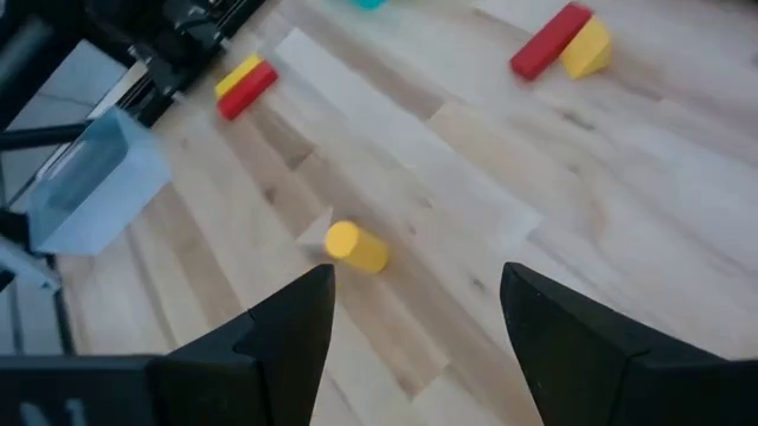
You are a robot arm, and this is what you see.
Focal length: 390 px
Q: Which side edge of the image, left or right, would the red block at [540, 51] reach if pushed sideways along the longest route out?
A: left
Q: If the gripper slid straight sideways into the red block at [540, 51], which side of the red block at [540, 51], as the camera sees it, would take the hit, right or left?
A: left
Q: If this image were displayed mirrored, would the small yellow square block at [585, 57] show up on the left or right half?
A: left
